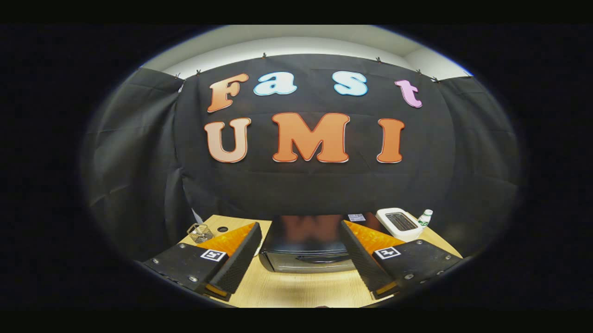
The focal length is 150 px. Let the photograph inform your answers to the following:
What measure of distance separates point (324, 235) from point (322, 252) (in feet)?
0.255

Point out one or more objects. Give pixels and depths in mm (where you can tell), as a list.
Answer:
- toaster oven [305,245]: 339 mm
- desk [296,289]
- glass [200,233]

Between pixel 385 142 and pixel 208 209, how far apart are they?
49.55 inches

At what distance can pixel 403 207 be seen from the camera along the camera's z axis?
79.9cm

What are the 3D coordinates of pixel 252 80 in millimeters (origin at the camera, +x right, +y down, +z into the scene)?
(-288, -631, 712)

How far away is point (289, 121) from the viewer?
76.6 cm

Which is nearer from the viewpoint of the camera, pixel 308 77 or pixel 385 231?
pixel 385 231

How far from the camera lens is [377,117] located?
713 mm

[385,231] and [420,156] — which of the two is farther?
[420,156]

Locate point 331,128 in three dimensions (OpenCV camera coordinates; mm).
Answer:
(161, -268, 757)

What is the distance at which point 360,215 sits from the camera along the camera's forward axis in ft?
1.639

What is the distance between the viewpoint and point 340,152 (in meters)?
0.784

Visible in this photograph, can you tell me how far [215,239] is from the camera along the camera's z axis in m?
0.099

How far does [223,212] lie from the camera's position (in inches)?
36.76

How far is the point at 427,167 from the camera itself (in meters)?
0.732

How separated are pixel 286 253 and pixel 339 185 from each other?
58.6cm

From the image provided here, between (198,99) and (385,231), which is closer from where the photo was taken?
(385,231)

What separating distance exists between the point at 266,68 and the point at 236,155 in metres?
0.645
